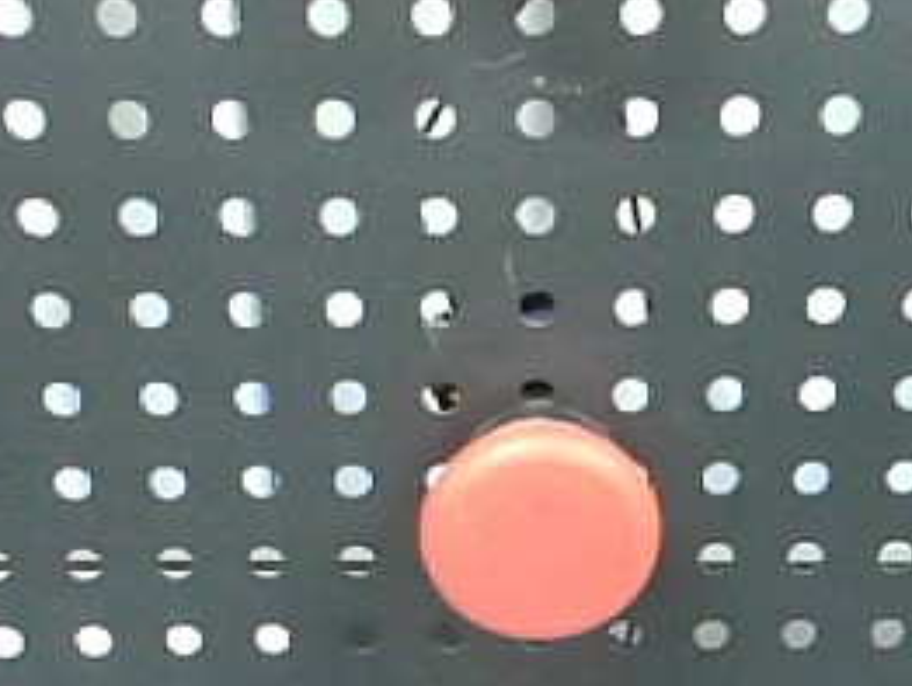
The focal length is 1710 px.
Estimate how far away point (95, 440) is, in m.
0.288
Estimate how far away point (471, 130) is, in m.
0.268
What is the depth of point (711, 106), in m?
0.264
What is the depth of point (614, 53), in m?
0.261
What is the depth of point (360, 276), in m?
0.277
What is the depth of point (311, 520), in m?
0.297
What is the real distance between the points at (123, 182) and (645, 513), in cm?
9.7
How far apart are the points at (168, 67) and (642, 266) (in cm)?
8.0
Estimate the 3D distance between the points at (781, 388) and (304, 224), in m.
0.083
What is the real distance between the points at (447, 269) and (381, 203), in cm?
1.5
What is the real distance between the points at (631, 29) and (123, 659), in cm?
14.1
